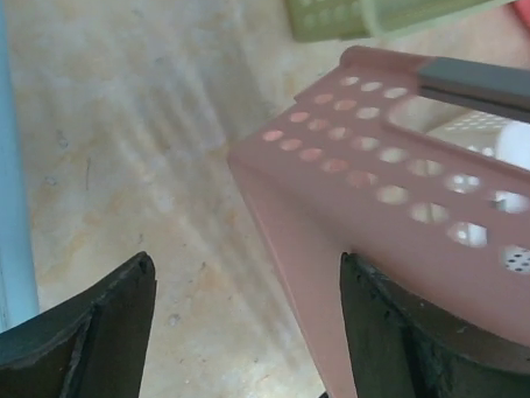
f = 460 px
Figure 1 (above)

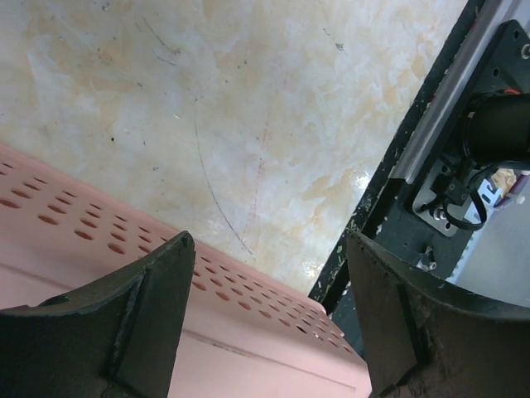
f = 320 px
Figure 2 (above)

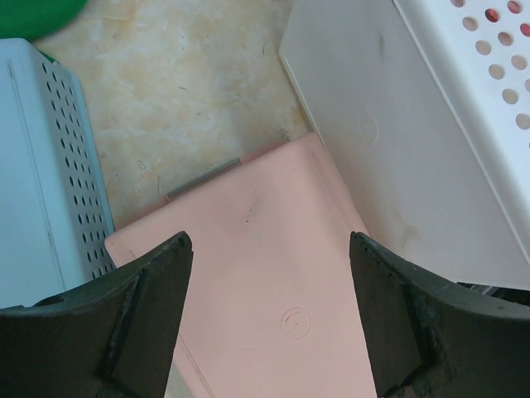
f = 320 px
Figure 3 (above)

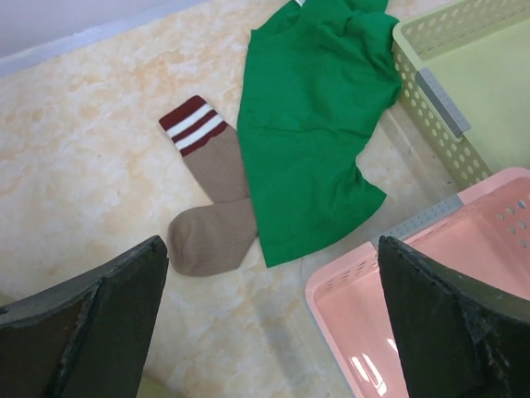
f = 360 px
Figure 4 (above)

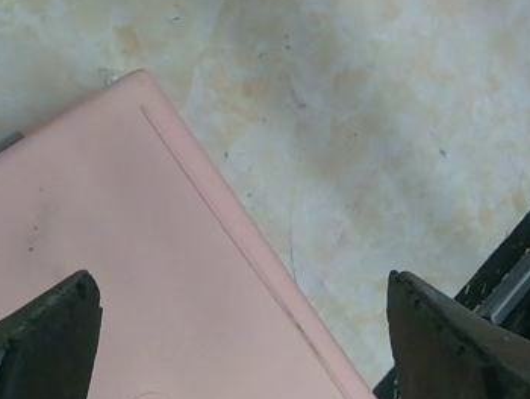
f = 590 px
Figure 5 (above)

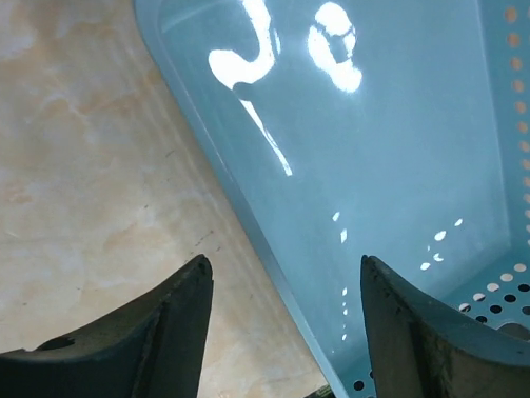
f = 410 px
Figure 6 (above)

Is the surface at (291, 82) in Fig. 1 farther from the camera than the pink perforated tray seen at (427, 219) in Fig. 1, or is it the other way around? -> The surface at (291, 82) in Fig. 1.
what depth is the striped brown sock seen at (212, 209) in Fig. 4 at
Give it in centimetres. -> 41.3 centimetres.
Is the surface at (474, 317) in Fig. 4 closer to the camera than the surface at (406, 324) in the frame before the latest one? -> Yes.
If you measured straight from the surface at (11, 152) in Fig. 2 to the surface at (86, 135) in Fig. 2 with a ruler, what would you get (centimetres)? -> 3.7 centimetres.
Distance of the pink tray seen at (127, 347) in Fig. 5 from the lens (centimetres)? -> 25.6 centimetres.
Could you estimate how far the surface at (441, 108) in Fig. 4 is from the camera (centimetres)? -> 35.0 centimetres.
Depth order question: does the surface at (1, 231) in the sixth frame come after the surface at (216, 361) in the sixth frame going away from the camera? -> No.
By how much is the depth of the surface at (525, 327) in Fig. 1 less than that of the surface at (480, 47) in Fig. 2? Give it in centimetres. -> 18.0 centimetres.
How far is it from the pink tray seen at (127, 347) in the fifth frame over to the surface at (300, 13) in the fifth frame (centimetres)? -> 25.9 centimetres.
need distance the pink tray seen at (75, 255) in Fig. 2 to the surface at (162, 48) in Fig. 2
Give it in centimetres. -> 13.2 centimetres.
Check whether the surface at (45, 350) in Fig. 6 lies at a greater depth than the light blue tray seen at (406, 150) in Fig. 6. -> No.
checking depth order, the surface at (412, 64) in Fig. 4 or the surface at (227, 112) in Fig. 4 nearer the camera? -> The surface at (412, 64) in Fig. 4.
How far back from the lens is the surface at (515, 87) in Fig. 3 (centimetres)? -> 16.8 centimetres.
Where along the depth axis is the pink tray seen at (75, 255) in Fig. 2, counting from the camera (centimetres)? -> 12.1 centimetres.
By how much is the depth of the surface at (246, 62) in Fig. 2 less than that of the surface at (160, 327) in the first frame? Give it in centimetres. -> 10.3 centimetres.
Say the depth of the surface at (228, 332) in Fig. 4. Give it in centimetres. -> 37.1 centimetres.
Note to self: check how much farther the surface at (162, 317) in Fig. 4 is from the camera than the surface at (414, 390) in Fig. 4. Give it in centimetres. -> 27.1 centimetres.
